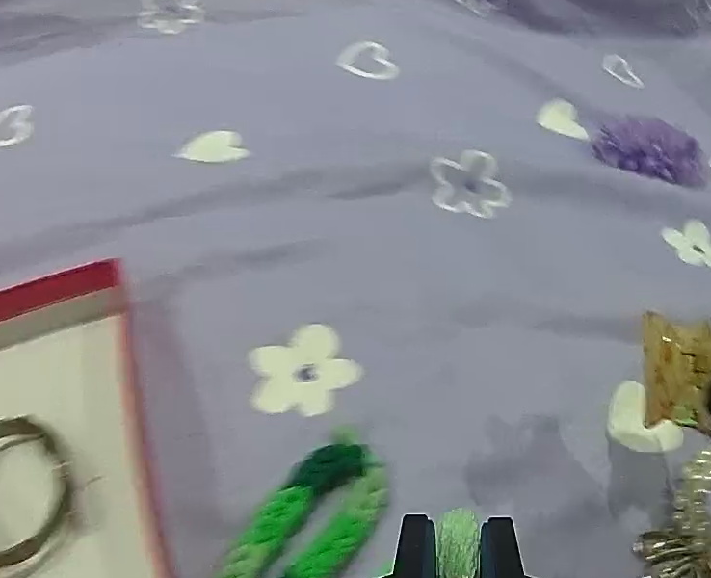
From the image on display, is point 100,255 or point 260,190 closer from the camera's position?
point 100,255

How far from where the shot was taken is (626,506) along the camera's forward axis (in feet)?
0.668

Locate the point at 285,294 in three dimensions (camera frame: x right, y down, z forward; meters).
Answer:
(-0.031, 0.002, 0.265)

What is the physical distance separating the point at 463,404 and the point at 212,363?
0.105 m

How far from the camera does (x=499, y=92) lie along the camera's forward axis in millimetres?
411

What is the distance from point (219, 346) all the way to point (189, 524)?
0.079 m

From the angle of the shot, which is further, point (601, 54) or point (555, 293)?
point (601, 54)

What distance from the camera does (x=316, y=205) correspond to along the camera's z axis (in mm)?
302

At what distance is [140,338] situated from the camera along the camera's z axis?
0.814ft

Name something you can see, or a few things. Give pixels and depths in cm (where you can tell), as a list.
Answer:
- bedspread (386, 68): 40.3 cm
- metal bangle (1, 512)

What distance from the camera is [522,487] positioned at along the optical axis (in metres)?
0.208

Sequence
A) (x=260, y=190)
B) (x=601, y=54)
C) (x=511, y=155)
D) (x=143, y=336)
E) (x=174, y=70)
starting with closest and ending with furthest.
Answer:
(x=143, y=336) → (x=260, y=190) → (x=511, y=155) → (x=174, y=70) → (x=601, y=54)

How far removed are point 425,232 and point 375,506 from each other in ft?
0.491

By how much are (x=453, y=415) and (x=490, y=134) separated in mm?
218

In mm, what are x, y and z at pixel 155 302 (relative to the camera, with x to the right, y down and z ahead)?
(-91, 4, 261)

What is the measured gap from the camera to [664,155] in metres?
0.349

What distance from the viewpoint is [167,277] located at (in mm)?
269

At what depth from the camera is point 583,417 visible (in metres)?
0.232
